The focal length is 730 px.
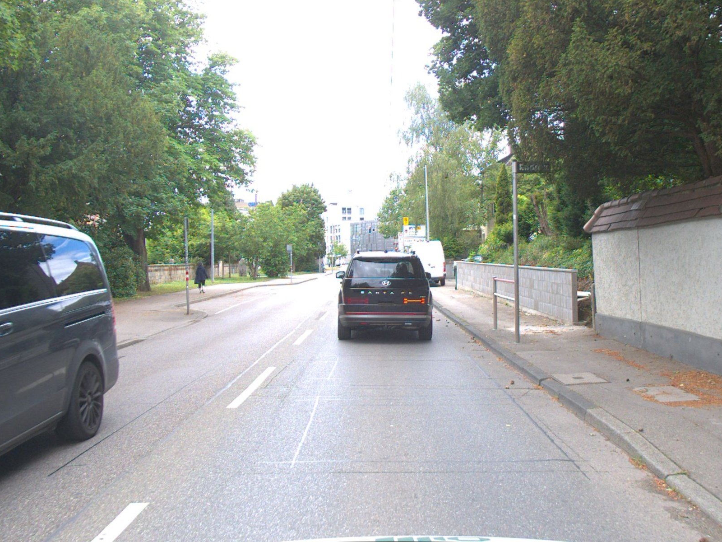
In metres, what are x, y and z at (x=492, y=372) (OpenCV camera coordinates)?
(1.72, 1.27, 9.49)

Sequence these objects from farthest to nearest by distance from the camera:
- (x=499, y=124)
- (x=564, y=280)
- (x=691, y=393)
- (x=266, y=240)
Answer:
(x=266, y=240) > (x=499, y=124) > (x=564, y=280) > (x=691, y=393)

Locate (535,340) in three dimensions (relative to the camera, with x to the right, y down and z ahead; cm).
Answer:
(295, 113, 1220)

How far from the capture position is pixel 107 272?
24.0ft

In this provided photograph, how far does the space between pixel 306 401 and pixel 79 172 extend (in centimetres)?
1541

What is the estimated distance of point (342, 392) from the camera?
8.18 metres

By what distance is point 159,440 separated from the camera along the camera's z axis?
605 cm

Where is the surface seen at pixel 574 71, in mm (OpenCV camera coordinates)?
(2298, -2054, 7751)

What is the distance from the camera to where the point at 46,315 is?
5747mm

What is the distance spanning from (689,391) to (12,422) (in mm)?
6138

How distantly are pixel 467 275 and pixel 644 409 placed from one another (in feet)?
88.4

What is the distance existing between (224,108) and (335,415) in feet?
120

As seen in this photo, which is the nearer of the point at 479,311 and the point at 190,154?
the point at 479,311

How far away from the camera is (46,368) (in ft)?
18.9

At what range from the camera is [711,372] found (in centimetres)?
820

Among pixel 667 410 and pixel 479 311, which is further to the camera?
pixel 479 311

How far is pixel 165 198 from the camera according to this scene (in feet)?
104

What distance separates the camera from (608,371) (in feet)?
28.3

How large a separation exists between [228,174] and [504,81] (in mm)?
33833

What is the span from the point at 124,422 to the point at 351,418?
6.93 ft

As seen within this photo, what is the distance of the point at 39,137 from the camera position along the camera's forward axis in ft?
79.5

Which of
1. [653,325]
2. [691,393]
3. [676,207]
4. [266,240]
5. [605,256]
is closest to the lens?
[691,393]

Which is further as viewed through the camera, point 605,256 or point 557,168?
point 605,256
